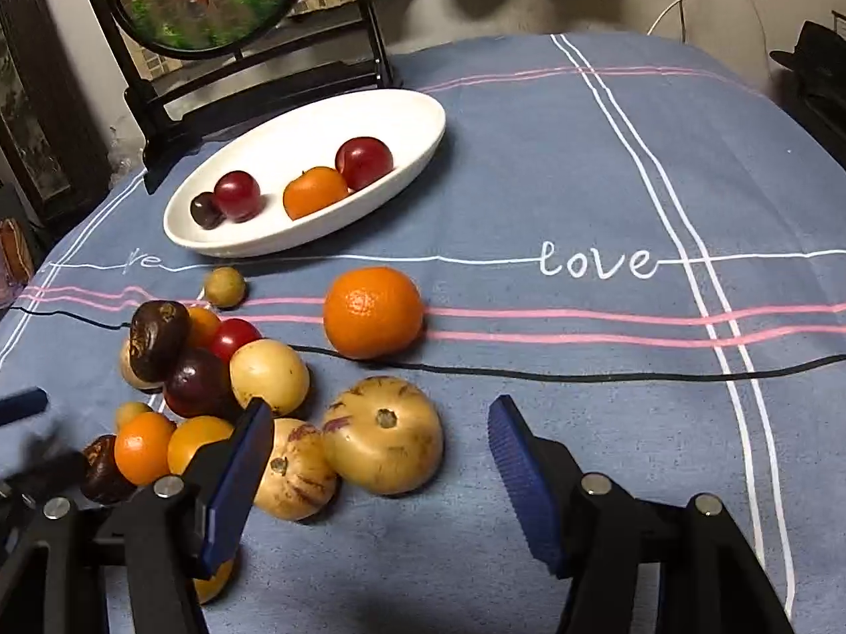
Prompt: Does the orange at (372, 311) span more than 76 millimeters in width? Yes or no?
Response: No.

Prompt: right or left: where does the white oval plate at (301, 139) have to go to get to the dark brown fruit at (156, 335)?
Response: Left.

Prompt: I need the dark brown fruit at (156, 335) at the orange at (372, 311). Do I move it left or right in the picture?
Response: Right.

